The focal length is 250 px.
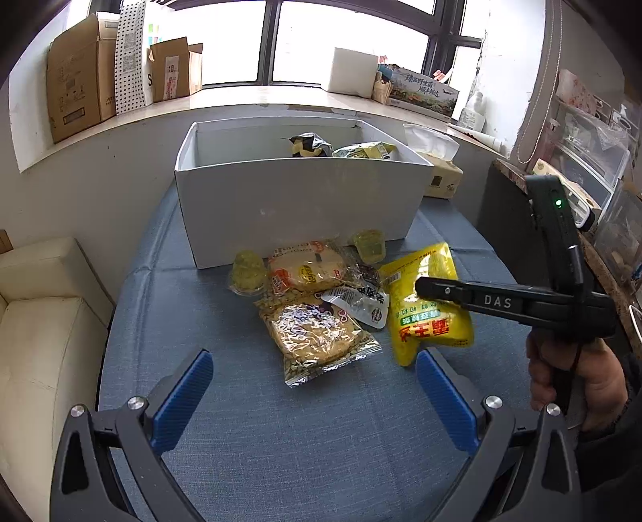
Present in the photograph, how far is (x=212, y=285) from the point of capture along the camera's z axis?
24.5 cm

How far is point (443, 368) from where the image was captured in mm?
83

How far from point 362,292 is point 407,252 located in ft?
0.425

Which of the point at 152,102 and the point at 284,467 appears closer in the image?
the point at 284,467

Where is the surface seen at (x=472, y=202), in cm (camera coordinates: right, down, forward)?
(50.2, -24.5, 65.8)

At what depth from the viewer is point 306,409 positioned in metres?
0.176

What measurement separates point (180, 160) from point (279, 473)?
28.1cm

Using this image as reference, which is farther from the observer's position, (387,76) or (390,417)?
(387,76)

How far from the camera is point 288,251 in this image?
0.256 m

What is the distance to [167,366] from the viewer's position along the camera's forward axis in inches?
7.02

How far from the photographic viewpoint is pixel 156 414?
0.202 ft

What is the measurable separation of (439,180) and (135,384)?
0.568 meters

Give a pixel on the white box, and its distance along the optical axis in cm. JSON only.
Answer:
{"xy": [297, 201], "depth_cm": 23.4}

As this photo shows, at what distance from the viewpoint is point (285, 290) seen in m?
0.219

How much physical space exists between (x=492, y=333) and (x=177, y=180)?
0.376 m

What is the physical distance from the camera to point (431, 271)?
220mm

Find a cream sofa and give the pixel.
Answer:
(44, 321)

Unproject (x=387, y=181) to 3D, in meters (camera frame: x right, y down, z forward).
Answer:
(0.078, -0.107, 0.252)

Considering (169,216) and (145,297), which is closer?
(145,297)

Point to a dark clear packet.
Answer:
(361, 299)
